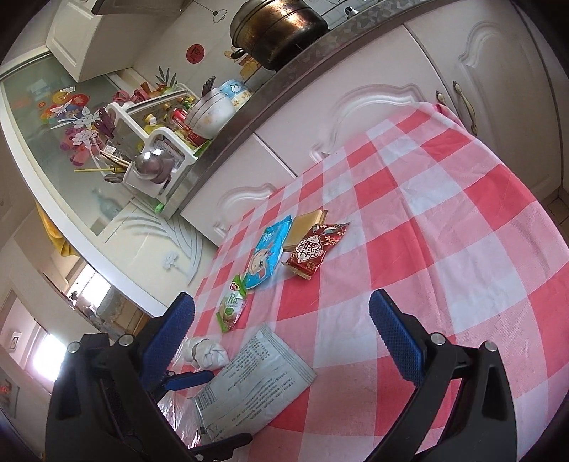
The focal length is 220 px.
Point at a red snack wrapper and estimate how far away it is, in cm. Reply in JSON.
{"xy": [307, 257], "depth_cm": 23.1}
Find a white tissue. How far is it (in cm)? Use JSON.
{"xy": [202, 352], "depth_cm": 22.2}
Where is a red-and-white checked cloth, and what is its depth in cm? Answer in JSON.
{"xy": [445, 230], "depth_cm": 13.8}
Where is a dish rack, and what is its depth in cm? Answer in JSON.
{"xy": [163, 138], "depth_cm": 50.5}
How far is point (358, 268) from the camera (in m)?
0.19
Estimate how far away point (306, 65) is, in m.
0.31
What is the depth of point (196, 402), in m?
0.17
